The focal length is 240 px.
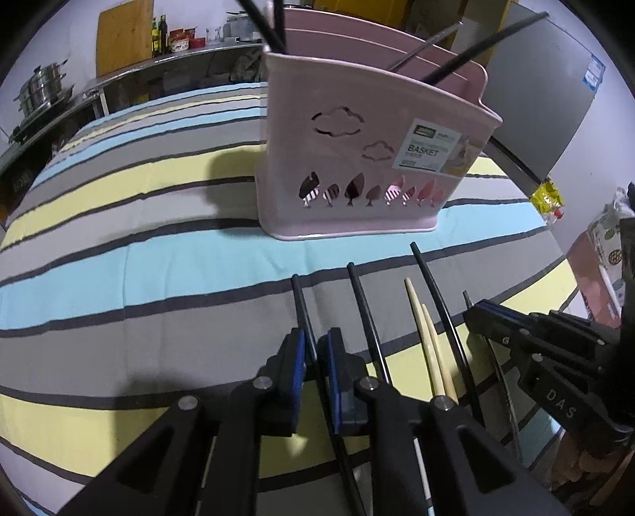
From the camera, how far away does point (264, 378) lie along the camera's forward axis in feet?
0.26

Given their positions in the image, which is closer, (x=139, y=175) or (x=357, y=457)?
(x=357, y=457)

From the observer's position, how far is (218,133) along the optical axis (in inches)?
8.29

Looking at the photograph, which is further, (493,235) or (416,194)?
(493,235)

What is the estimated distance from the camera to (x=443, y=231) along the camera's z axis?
183 millimetres

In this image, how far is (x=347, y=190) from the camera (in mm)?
135

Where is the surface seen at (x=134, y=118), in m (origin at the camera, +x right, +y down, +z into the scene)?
(-0.273, -0.235, 0.239)

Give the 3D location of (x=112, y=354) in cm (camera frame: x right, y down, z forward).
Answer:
(-11.2, 4.6, 9.5)

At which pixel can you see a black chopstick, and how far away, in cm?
(299, 296), 13.4 cm

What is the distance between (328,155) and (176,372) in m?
0.13

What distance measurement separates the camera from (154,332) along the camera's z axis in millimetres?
108

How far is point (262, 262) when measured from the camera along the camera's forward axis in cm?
14.1

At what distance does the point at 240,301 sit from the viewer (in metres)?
0.13

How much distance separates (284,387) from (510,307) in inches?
7.56

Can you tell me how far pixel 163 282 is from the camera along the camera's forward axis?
0.404 feet

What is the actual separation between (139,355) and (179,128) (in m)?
0.24

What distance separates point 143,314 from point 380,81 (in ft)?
0.54

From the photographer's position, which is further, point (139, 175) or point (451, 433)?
point (139, 175)
